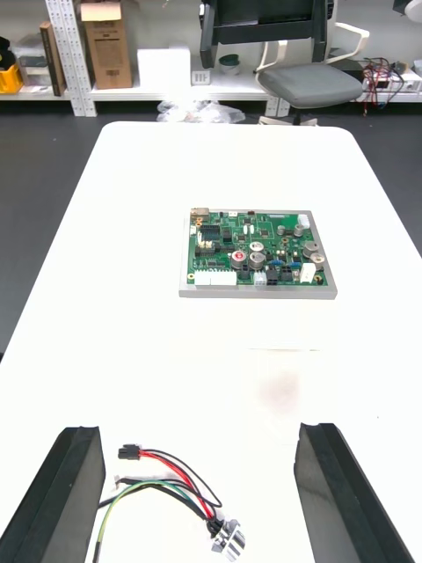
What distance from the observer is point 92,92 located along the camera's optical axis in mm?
2409

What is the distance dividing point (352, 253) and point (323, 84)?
1606 millimetres

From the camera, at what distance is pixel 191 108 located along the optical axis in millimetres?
2348

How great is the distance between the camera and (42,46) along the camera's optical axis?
226.9cm

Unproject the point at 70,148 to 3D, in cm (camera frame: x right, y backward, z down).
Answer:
(-89.3, -223.1, -86.0)

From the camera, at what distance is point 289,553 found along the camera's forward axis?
1.198 ft

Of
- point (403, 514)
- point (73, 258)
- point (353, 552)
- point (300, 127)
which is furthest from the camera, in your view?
point (300, 127)

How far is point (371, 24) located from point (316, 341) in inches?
117.72

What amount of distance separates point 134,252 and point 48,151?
6.322ft

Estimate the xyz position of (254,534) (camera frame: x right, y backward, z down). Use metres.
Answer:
(0.051, -0.375, 0.280)

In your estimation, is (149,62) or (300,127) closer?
(300,127)

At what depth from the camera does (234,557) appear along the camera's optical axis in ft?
1.187

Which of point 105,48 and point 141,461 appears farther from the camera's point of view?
point 105,48

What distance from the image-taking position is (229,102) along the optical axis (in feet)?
8.636

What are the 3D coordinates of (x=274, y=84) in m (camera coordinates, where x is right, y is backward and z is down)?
(0.371, -1.906, -1.094)

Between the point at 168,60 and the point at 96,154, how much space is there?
70.45 inches

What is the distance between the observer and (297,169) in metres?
0.888

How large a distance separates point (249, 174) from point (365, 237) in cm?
32.1

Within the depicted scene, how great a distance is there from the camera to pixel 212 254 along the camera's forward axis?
1.521 feet

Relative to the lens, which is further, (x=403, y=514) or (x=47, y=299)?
(x=47, y=299)

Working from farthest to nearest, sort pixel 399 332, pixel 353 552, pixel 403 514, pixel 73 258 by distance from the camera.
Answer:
pixel 73 258 → pixel 399 332 → pixel 403 514 → pixel 353 552

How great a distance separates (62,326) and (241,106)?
2.580 metres

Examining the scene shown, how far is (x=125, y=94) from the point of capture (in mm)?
2437
